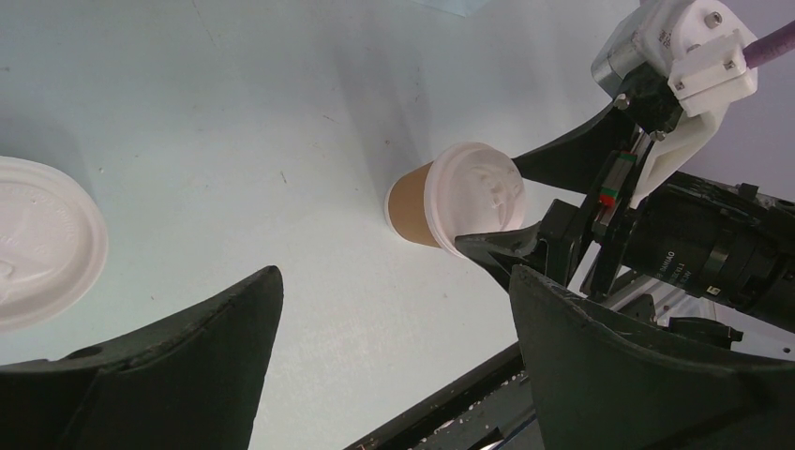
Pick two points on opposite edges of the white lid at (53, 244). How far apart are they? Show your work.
Physical size: about 8.1 cm
Endpoints: (53, 169), (53, 315)
Size in the image = 315 - 169 = 146 px
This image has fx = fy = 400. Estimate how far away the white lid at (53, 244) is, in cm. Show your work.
Distance = focal length * physical size / size in the image = 400 * 8.1 / 146 = 22.2 cm
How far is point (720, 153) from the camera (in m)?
0.67
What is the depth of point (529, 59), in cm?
48.6
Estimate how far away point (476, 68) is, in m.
0.44
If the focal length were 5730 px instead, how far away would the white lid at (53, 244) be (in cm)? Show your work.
Distance = focal length * physical size / size in the image = 5730 * 8.1 / 146 = 317.9 cm
